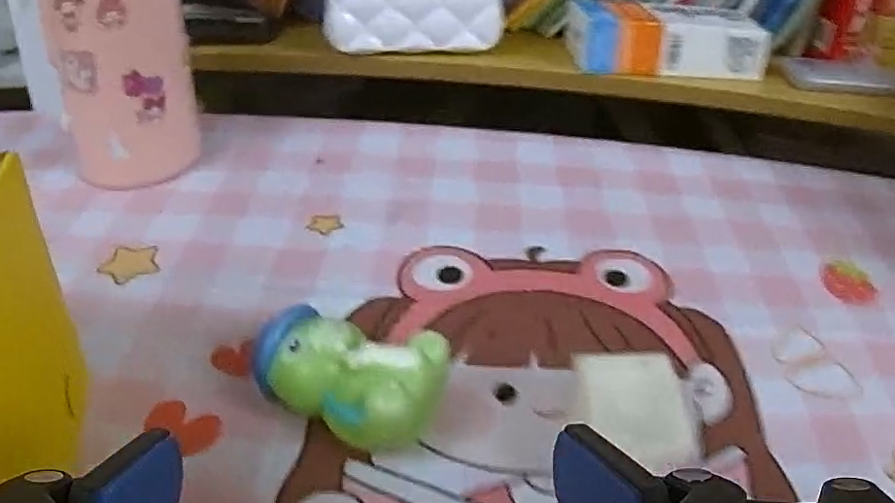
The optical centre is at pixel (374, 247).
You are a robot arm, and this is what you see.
### pos of the green toy relative to cam, x right, y down, z forward, in cm
0.1, 4.6, 25.1

